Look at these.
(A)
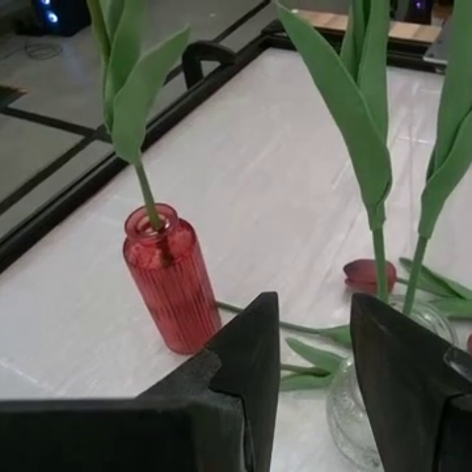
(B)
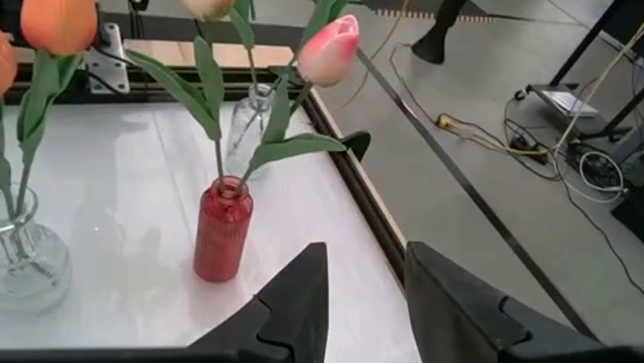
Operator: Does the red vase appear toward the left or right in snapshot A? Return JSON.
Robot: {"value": "left"}
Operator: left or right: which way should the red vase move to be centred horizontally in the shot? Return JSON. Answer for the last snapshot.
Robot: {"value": "right"}
